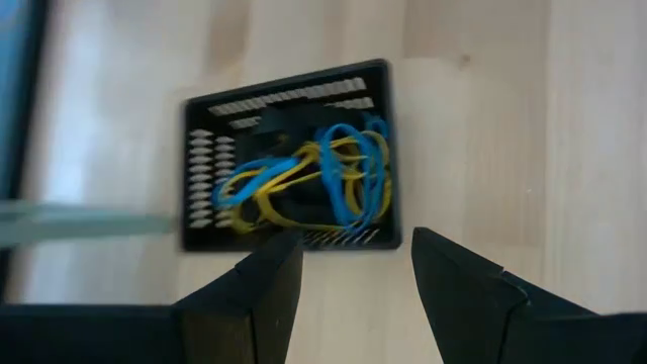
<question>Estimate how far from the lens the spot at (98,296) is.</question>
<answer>The spot at (98,296) sits about 32.5 centimeters away.</answer>
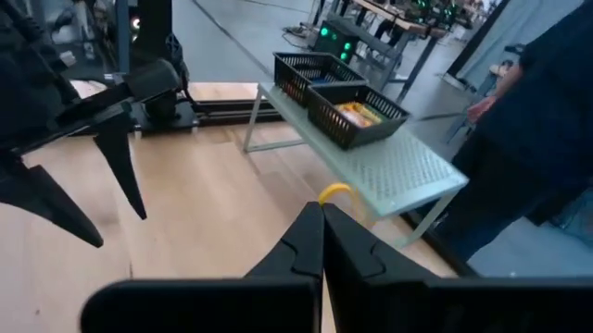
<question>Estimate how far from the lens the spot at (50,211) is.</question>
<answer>The spot at (50,211) sits about 19.9 centimeters away.</answer>
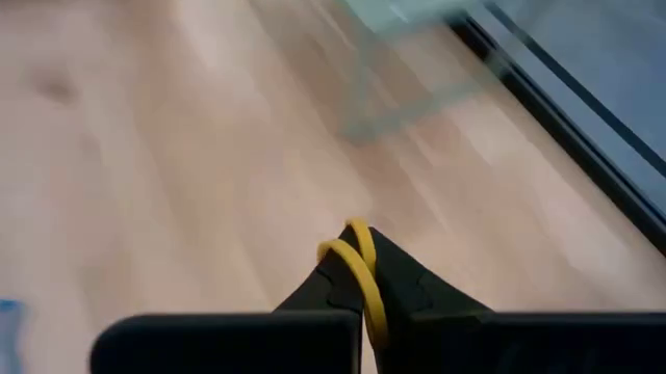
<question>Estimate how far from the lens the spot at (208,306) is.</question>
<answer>The spot at (208,306) sits about 30.2 centimeters away.</answer>
